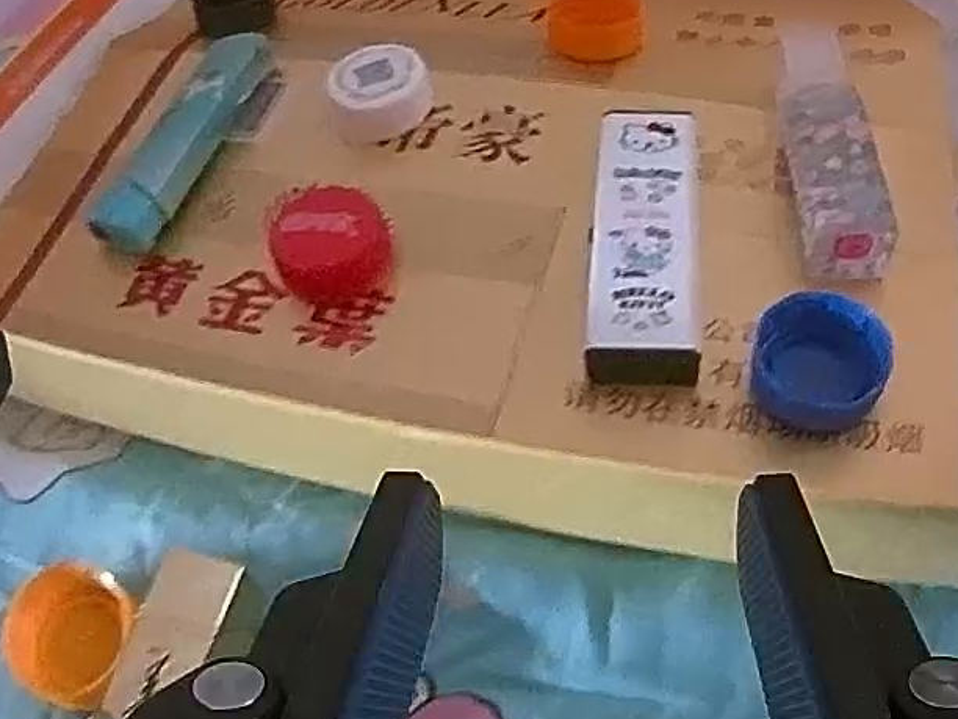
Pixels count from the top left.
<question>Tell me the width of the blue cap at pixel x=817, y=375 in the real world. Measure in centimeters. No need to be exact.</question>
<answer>3 centimeters</answer>
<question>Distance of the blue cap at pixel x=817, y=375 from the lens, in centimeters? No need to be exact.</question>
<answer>21 centimeters</answer>
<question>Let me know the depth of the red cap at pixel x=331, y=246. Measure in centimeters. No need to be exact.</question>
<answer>23 centimeters</answer>
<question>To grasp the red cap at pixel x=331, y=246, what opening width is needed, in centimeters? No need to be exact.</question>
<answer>3 centimeters</answer>
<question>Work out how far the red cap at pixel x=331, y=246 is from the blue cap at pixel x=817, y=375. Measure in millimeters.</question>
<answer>118 millimeters</answer>
